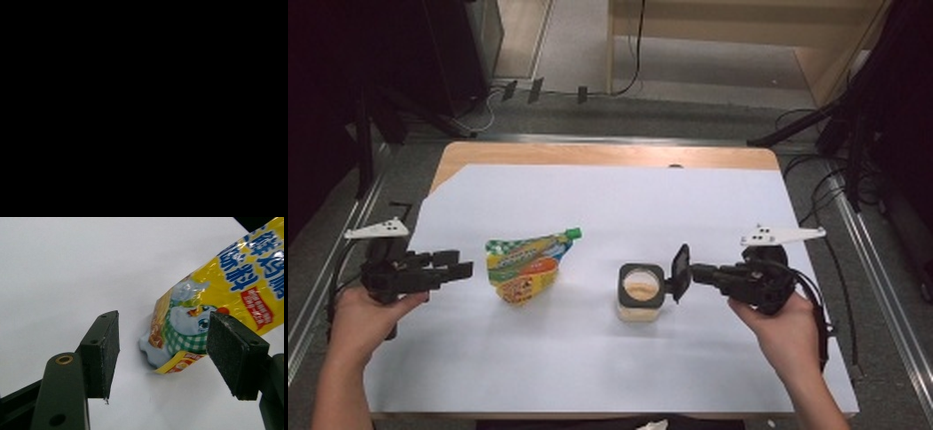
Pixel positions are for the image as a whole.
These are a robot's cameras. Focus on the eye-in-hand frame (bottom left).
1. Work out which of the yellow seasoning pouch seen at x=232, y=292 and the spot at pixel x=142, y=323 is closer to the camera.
the yellow seasoning pouch seen at x=232, y=292
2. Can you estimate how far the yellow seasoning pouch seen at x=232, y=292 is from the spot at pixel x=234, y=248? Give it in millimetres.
38 mm
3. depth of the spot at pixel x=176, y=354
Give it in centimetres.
15.8 cm
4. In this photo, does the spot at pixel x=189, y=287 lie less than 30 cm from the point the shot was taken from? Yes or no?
yes
